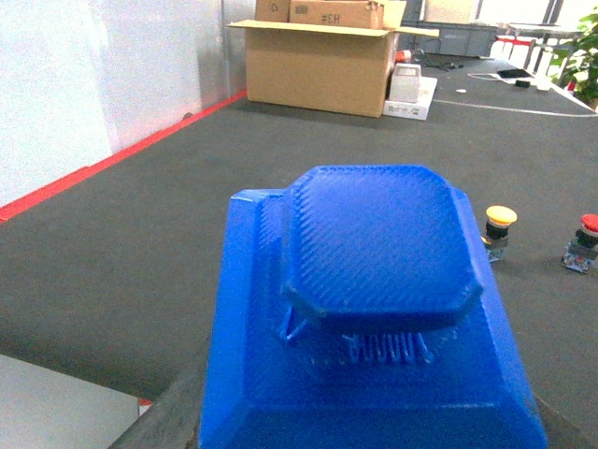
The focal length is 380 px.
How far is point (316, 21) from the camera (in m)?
1.155
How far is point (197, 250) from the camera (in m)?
0.572
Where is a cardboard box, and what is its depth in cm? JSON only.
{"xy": [404, 109], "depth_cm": 122.5}
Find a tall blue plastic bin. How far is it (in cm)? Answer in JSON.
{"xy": [362, 336], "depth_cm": 6.2}
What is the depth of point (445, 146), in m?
1.026
